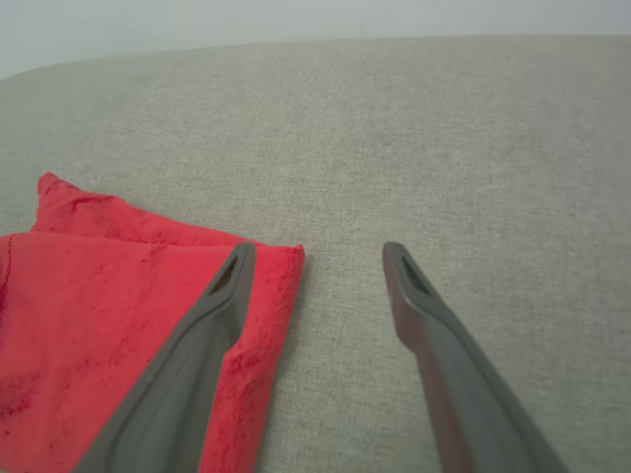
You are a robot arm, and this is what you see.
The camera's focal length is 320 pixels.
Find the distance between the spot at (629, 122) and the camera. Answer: 23.0 cm
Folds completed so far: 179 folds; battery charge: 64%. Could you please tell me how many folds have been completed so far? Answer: 179 folds
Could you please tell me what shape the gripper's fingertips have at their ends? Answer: Rounded
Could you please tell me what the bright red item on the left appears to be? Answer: A piece of red cloth
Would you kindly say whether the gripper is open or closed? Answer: The gripper is open, with a gap between its two fingers.
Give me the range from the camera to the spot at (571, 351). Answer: 15.5 cm
